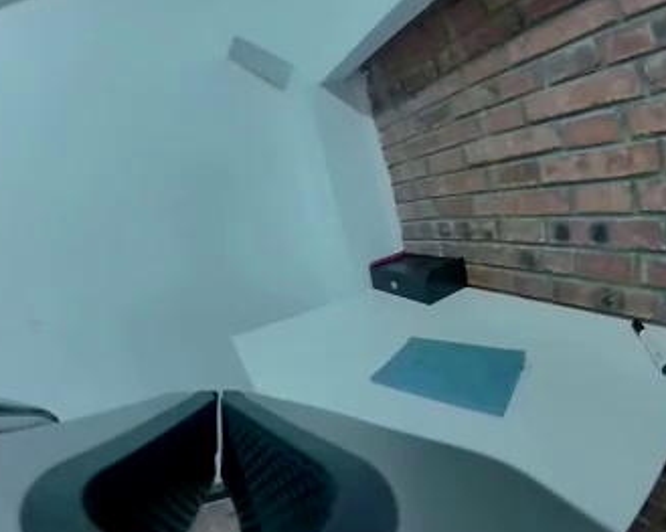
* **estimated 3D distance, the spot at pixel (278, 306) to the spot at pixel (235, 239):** 10.8 inches
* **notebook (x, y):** (450, 375)
